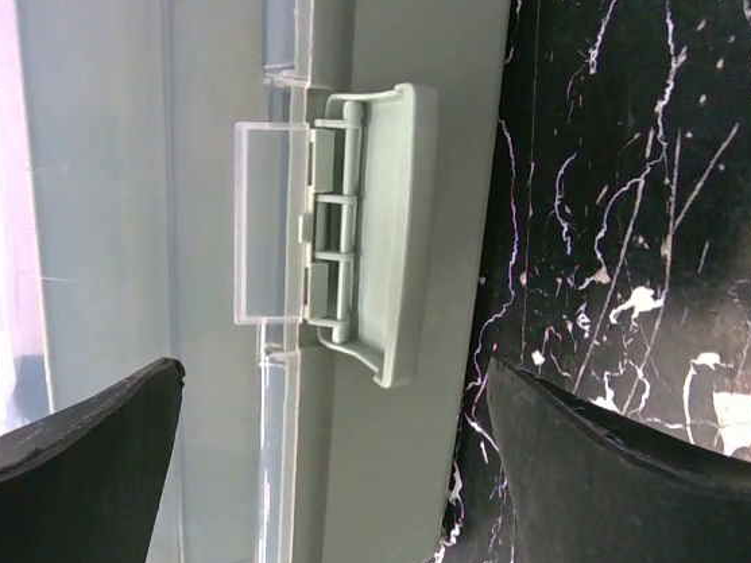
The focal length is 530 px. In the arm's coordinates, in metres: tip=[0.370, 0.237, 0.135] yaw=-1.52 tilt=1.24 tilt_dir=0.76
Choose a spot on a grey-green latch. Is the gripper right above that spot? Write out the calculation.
Grey-green latch: pixel (378, 232)
Where the gripper would land: (415, 364)
Error right in the picture ≈ -0.019 m
Error up in the picture ≈ 0.042 m
Picture right, in the arm's axes = (cos(yaw), sin(yaw)) = (cos(-1.52), sin(-1.52)) = (0.051, -0.999)
Picture up, in the arm's axes = (-sin(yaw), cos(yaw)) = (0.999, 0.051)
Move = error right * picture right + error up * picture up = -0.019 * (0.051, -0.999) + 0.042 * (0.999, 0.051) = (0.041, 0.021) m
Goal = tip + move = (0.370, 0.237) + (0.041, 0.021) = (0.411, 0.258) m
Length of the move = sqrt(0.041^2 + 0.021^2) = 0.046 m
Lined up (within 0.02 m)? 0.046 >= 0.02, so no
